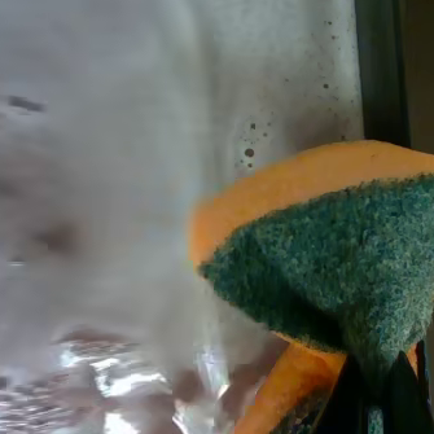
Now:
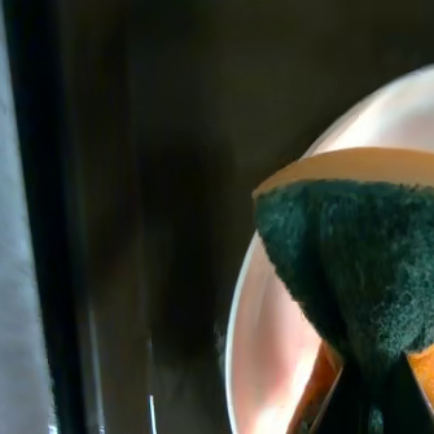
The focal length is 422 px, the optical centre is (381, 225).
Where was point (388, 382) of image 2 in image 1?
on the gripper
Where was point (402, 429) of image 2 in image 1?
on the gripper
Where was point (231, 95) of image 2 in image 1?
out of view
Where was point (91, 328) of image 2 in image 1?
hidden
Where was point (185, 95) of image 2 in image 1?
out of view
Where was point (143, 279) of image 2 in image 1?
hidden
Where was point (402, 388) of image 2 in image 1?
on the gripper
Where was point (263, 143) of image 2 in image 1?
out of view
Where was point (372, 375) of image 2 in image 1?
on the gripper
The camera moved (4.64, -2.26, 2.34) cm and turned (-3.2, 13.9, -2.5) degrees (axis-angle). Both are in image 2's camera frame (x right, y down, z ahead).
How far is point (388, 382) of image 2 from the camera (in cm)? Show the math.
Same point in image 1: it moves with the camera, so can't triangulate
Depth ~ 7.7 cm
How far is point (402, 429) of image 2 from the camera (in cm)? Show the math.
Same point in image 1: it moves with the camera, so can't triangulate
Depth ~ 6.1 cm
